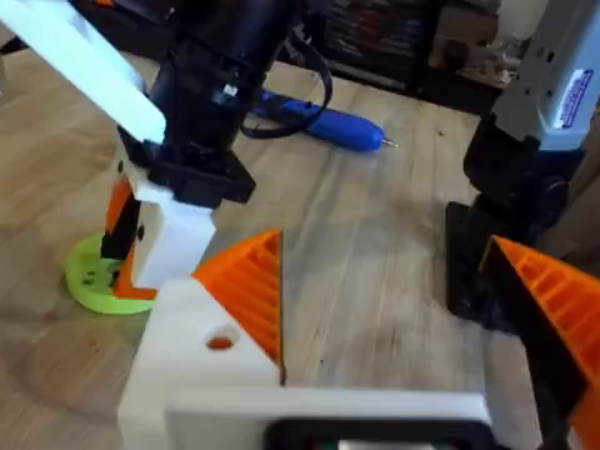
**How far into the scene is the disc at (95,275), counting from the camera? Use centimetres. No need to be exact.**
35

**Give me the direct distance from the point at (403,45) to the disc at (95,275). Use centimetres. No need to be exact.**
180

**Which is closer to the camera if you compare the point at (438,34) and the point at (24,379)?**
point at (24,379)

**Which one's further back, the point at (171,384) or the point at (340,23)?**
point at (340,23)

